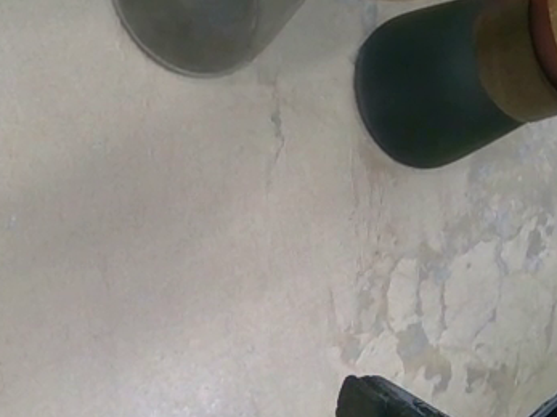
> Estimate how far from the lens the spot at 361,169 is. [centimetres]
The depth is 40.4 centimetres.
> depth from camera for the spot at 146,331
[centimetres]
Estimated at 31.5 centimetres.
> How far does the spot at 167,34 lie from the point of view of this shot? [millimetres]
Depth: 339 millimetres.
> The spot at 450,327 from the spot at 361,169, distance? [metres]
Looks like 0.112 metres.
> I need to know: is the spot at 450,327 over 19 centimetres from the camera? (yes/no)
yes
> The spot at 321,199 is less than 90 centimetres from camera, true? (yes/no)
yes
